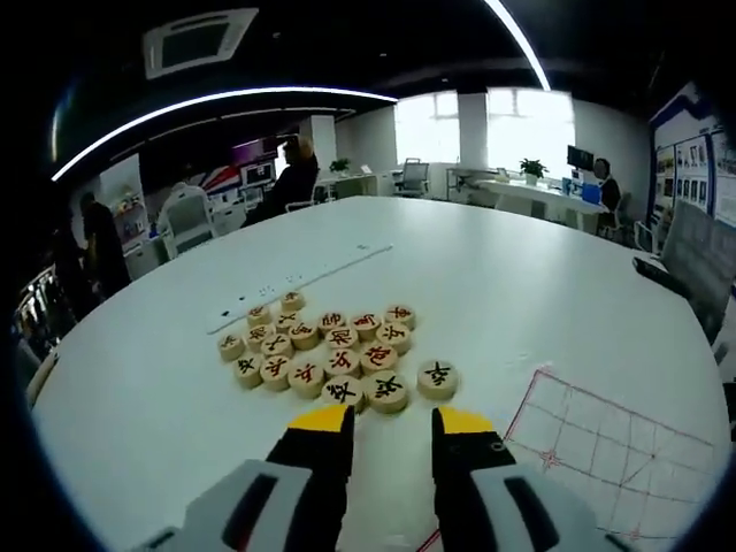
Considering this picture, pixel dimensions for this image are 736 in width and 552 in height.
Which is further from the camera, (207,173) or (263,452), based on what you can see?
(207,173)

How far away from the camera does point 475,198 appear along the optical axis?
4046 millimetres

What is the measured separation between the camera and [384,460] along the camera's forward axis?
110mm

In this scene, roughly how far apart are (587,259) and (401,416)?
42.3 cm

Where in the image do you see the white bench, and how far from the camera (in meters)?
(552, 276), 0.272 meters

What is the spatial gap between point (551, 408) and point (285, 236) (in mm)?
565

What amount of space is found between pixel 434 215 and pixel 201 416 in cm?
59.6

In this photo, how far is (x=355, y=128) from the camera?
533.3 centimetres

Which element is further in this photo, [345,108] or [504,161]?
[345,108]

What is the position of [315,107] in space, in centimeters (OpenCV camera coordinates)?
(-162.3, -445.7, 424.6)

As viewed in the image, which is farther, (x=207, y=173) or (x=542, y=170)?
(x=207, y=173)

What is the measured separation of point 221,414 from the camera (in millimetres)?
132

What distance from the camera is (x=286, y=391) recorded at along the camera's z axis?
15.4 centimetres

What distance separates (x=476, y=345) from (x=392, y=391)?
83mm

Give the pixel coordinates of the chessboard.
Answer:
(610, 449)

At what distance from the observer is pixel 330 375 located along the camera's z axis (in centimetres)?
15.6

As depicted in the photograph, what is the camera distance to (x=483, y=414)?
0.422 ft

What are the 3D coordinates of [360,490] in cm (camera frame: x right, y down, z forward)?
(-1.2, 9.7, 9.5)

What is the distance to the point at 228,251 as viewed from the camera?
0.483m
